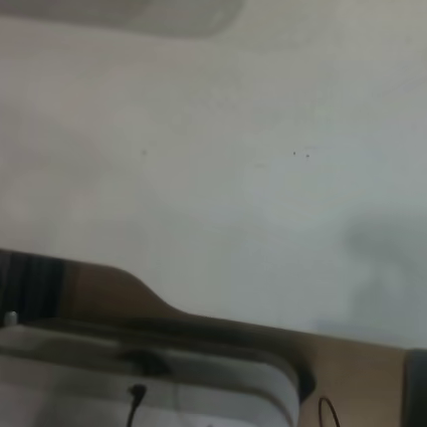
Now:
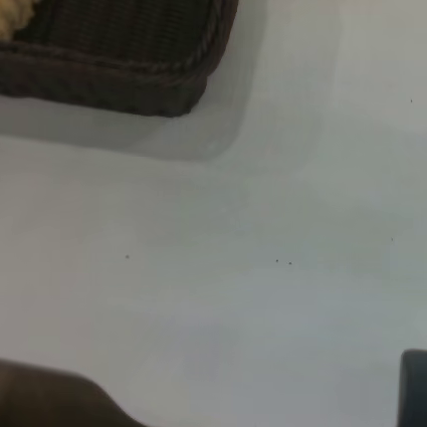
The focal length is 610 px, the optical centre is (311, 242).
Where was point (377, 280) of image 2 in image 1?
[397, 173]
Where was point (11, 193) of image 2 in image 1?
[20, 87]
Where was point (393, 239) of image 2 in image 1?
[415, 127]
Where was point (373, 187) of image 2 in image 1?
[397, 66]
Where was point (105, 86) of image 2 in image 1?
out of view
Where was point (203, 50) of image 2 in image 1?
out of view
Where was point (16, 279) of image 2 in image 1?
[44, 181]
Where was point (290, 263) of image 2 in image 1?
[309, 157]
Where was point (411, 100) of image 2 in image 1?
out of view
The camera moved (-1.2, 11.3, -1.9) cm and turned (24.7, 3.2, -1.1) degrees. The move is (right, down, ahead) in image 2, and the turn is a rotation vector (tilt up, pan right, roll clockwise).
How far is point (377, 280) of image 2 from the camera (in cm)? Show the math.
In image 1: (397, 173)
Lens distortion: small
With the camera's turn undone = (397, 173) rotated by (-24.7, -3.2, 1.1) degrees = (364, 444)
Parallax in y = 444 - 280 = 164 px
Pixels from centre = 444 - 242 = 202 px
Depth = (focal length · move down - pixels from centre · move ahead) / parallax = (610 · 11.3 - 202 · (-1.9)) / 164 = (6893 - (-383.8)) / 164 = 7276.8 / 164 = 44.4 cm
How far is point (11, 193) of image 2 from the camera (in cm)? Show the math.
In image 1: (20, 87)
Lens distortion: small
With the camera's turn undone = (20, 87) rotated by (-24.7, -3.2, 1.1) degrees = (-17, 348)
Parallax in y = 348 - 193 = 155 px
Pixels from centre = 348 - 242 = 106 px
Depth = (focal length · move down - pixels from centre · move ahead) / parallax = (610 · 11.3 - 106 · (-1.9)) / 155 = (6893 - (-201.4)) / 155 = 7094.4 / 155 = 45.8 cm
